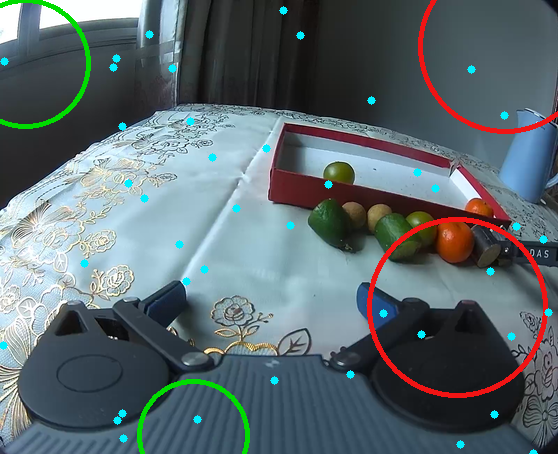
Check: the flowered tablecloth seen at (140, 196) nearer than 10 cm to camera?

No

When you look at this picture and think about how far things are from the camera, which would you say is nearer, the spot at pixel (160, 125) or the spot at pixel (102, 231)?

The spot at pixel (102, 231)

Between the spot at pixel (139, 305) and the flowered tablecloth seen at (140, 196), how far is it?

17.3 cm

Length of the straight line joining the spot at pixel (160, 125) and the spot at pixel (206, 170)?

24.6 cm

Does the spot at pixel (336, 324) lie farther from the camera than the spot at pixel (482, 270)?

No

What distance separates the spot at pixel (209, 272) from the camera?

16.9 cm

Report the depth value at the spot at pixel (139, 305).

9.5 cm

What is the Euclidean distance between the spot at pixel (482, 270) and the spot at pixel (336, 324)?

18.3 cm

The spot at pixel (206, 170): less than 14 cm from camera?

No

